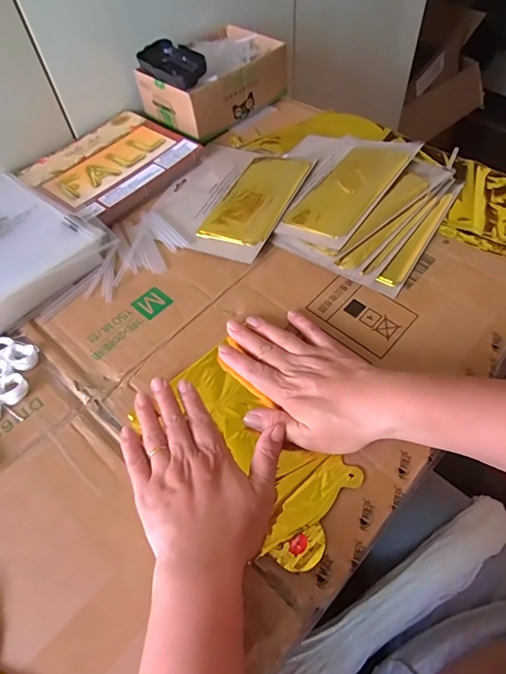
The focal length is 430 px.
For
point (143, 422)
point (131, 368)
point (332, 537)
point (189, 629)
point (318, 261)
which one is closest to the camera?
point (189, 629)

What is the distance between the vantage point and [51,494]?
339 mm

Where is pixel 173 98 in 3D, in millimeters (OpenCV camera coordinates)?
(-106, -318, 568)

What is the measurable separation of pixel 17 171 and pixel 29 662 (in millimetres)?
551

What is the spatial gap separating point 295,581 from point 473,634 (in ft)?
0.603

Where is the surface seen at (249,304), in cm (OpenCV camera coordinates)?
(-0.4, -3.3, 43.7)

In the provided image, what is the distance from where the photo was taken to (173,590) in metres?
0.249

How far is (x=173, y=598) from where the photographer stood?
246 mm

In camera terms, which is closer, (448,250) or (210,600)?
(210,600)

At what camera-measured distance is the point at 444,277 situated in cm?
44.7

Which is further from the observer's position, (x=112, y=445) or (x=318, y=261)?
(x=318, y=261)

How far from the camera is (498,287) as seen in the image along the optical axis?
0.435 metres

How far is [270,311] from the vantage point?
43.2 cm

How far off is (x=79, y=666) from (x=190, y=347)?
251mm

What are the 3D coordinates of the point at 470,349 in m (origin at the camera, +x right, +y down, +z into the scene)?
(0.203, 0.012, 0.399)

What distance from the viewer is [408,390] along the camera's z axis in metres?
0.319

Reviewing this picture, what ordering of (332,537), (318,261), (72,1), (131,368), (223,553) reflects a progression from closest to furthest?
1. (223,553)
2. (332,537)
3. (131,368)
4. (318,261)
5. (72,1)

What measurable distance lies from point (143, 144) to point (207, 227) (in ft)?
0.631

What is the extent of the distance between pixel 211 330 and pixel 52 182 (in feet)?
1.025

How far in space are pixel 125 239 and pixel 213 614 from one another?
40.2cm

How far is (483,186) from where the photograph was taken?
1.694ft

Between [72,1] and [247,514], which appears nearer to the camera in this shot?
[247,514]

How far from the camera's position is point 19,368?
1.331ft
